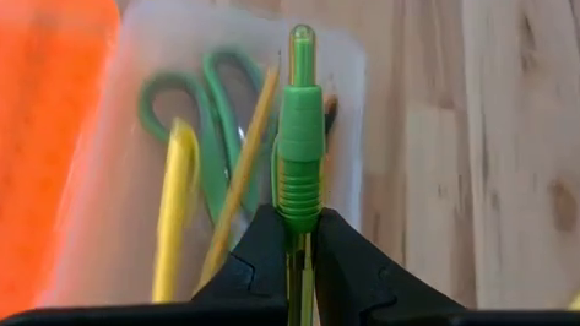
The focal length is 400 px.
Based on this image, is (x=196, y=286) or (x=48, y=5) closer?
(x=196, y=286)

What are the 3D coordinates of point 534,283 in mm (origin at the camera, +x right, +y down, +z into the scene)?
(147, 73, 245)

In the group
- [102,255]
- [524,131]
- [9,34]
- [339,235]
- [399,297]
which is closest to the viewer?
[399,297]

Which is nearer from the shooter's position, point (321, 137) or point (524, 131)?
point (321, 137)

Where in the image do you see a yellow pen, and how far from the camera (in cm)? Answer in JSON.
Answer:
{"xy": [172, 207], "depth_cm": 19.8}

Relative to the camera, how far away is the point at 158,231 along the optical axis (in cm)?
19.7

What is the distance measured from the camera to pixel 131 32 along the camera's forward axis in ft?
0.684

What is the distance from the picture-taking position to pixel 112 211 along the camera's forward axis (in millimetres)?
207

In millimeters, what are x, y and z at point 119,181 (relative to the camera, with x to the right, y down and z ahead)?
(-93, 10, 212)

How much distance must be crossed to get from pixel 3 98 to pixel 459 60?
0.288m

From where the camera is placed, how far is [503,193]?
0.258m

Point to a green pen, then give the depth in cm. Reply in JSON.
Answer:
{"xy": [298, 121], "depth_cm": 9.2}

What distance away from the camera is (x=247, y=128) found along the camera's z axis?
0.226 metres

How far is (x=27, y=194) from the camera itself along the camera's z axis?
0.658 feet

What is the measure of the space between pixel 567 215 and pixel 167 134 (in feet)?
0.838

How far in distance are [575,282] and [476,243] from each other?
0.222ft

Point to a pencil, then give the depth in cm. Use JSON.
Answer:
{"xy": [244, 158], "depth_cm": 21.4}

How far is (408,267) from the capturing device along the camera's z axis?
234mm

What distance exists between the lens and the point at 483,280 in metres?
0.240

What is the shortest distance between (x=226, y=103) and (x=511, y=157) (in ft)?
0.622
